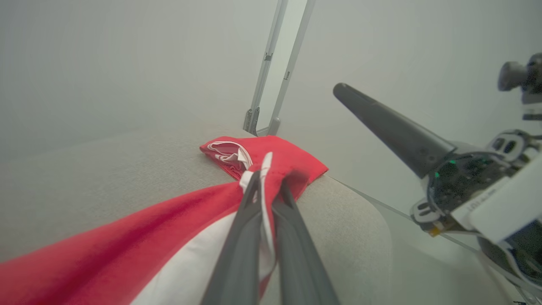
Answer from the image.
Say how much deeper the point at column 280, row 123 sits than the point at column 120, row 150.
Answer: 70.3 cm
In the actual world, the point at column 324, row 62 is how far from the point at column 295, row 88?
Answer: 15.7 cm
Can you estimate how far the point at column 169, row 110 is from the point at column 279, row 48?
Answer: 53.5 cm
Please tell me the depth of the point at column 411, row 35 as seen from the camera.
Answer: 72.9 cm
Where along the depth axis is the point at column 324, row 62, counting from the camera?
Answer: 86.2 cm
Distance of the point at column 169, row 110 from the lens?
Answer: 70.7 cm
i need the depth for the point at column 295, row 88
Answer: 94.1 cm
